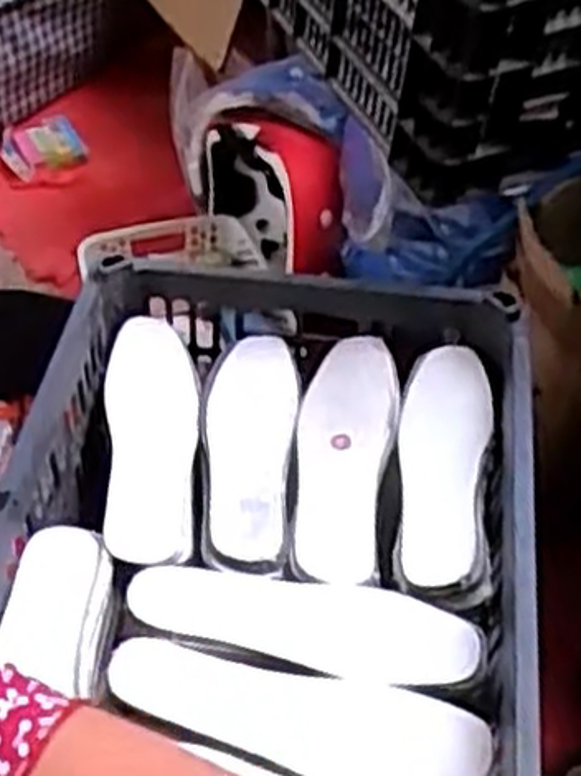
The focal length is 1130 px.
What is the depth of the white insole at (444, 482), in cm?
81.3
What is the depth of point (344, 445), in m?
0.810
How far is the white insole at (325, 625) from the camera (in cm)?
72.9
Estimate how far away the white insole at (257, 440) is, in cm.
84.6
